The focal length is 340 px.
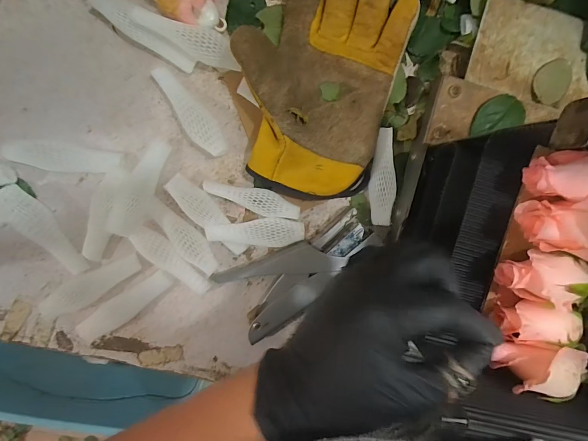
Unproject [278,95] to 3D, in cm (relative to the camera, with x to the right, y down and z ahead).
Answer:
(-1.1, -9.7, 27.6)

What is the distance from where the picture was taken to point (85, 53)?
1.008 ft

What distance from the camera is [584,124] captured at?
0.137 meters

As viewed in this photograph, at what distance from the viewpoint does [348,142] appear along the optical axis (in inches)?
11.91

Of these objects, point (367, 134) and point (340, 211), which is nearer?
point (367, 134)

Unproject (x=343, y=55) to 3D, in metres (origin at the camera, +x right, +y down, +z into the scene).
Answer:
(0.044, -0.142, 0.303)

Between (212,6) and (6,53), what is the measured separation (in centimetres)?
17.5

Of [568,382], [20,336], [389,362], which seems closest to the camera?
[389,362]

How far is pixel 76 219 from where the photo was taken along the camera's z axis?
31.8 cm

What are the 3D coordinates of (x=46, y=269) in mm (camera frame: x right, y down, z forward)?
(-220, 45, 313)

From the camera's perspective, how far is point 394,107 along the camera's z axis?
1.042ft

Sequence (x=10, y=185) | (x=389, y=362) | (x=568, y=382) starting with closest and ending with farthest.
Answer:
1. (x=389, y=362)
2. (x=568, y=382)
3. (x=10, y=185)

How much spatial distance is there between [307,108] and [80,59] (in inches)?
7.76

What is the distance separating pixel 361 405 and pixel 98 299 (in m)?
0.265

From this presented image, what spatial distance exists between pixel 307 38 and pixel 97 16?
0.563 feet

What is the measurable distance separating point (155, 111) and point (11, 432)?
1563mm

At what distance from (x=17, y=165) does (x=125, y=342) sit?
0.586 feet

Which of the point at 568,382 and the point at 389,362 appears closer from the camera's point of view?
the point at 389,362

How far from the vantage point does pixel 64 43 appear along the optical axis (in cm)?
30.6

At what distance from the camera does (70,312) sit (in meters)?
0.313

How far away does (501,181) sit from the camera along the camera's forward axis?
8.18 inches

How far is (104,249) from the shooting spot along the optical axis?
0.316 meters
